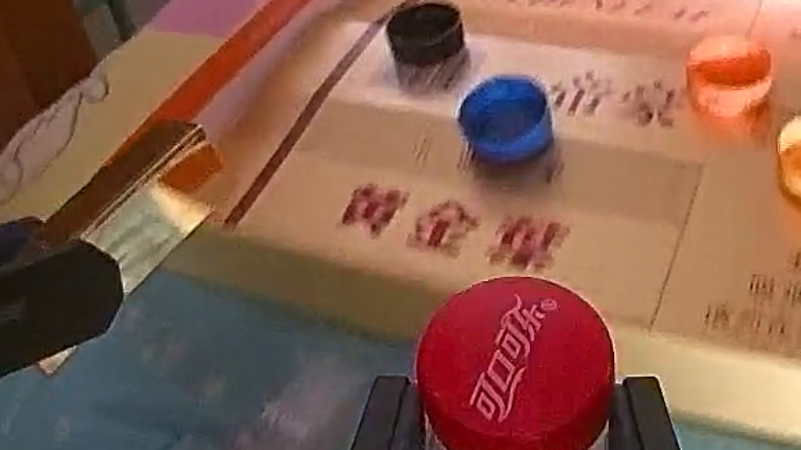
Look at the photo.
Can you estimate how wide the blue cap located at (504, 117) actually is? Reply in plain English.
The span of the blue cap located at (504, 117) from edge to edge is 3.0 centimetres.
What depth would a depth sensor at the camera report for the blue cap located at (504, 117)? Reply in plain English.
From the lens, the blue cap located at (504, 117) is about 28.2 centimetres away.
